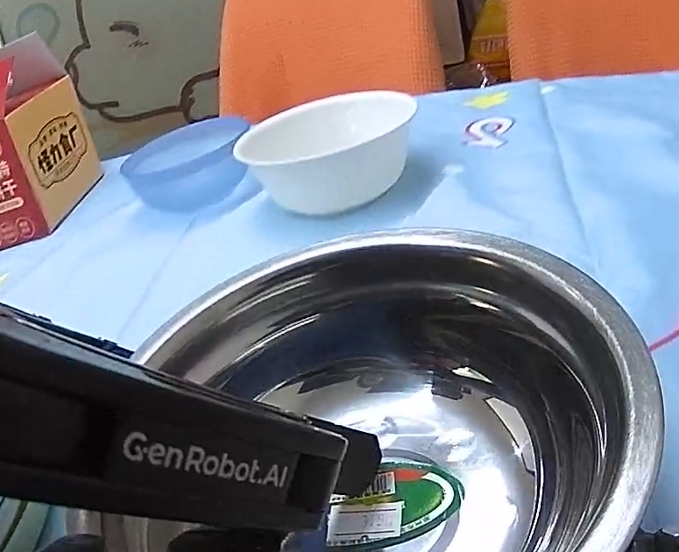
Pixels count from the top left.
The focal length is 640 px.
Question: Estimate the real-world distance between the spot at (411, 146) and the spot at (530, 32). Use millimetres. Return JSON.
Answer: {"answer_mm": 547}

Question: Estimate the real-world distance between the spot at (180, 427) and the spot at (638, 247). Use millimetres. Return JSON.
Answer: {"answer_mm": 253}

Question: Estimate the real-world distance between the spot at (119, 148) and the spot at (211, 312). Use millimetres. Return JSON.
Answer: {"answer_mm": 1703}

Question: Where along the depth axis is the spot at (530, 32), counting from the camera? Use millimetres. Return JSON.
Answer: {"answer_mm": 879}

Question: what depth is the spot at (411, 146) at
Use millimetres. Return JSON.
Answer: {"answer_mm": 453}

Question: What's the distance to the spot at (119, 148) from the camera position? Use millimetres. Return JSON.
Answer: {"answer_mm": 1738}

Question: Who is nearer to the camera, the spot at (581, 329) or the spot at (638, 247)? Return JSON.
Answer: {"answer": "spot at (581, 329)"}

